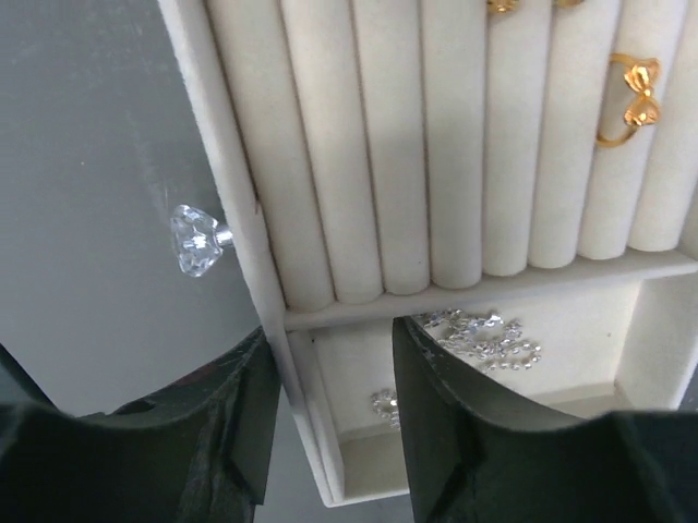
Question: Not the length, the width: how wide is the crystal knob @ column 202, row 239?
Answer: 0.018 metres

Question: Depth reading at the crystal knob @ column 202, row 239?
Answer: 0.130 metres

